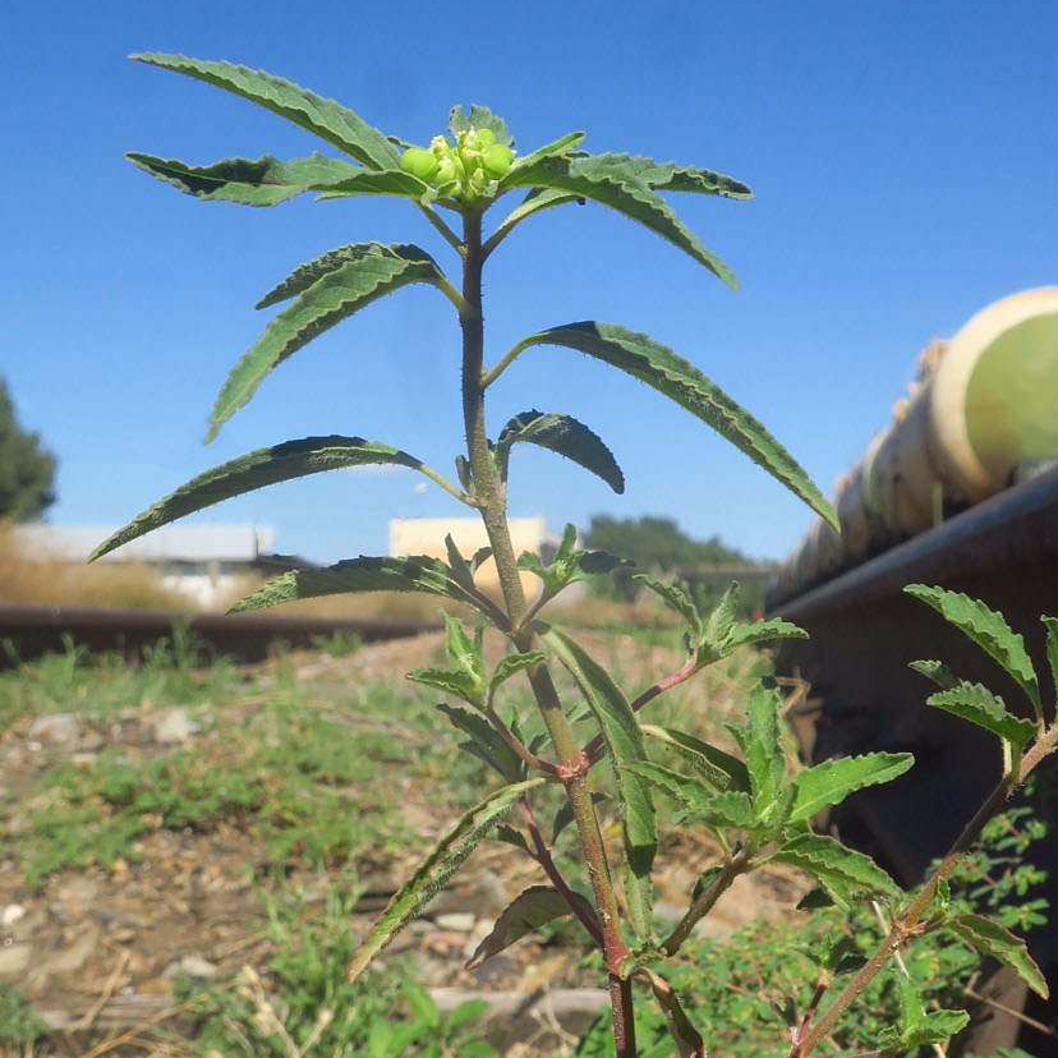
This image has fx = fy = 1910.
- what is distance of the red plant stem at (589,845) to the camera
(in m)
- 0.313 m
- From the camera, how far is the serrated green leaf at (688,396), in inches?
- 11.5 in
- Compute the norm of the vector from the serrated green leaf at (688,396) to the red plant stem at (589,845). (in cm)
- 7.4 cm
